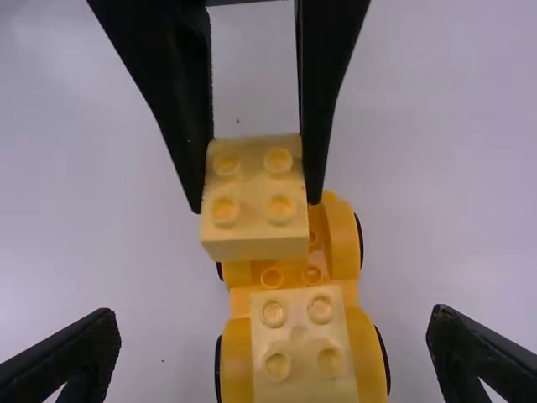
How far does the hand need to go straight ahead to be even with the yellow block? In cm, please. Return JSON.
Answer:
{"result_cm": 2.1}
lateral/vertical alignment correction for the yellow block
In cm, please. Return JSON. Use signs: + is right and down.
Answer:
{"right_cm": -0.5, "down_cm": -3.1}
